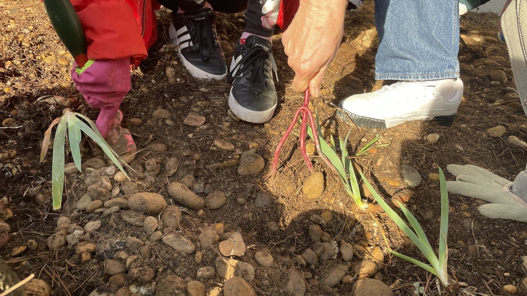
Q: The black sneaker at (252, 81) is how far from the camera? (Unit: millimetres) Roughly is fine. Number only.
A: 1091
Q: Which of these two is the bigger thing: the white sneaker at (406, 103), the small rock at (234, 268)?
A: white sneaker
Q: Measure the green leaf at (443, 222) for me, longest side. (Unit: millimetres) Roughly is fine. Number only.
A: 179
